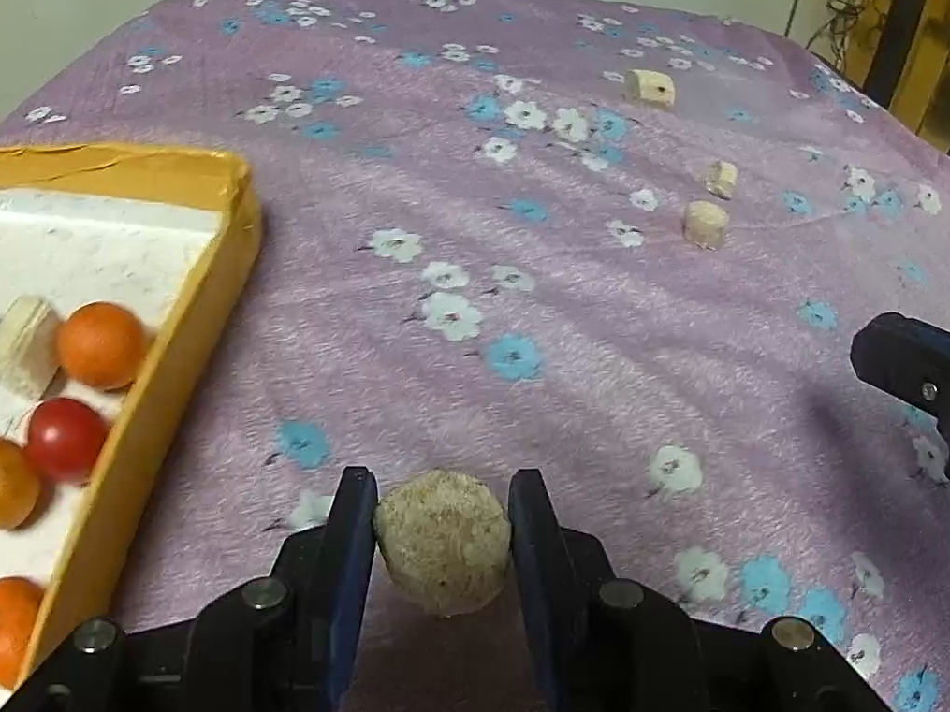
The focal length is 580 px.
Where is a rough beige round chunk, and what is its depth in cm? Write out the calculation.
Location: (444, 554)
Endpoints: (387, 568), (508, 518)
Span in pixels = sqrt((508 - 387)**2 + (568 - 518)**2) = 131 px
Real span ~ 2.5 cm
Distance = focal length * real span / span in pixels = 580 * 2.5 / 131 = 11.1 cm
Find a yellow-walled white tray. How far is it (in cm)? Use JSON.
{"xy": [139, 451], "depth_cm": 14.5}
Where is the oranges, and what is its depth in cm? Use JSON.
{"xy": [102, 343], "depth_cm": 16.9}
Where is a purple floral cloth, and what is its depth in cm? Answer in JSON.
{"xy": [542, 357], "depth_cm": 21.0}
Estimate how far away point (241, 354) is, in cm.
20.4
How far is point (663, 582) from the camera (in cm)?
15.2
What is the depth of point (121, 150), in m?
0.233
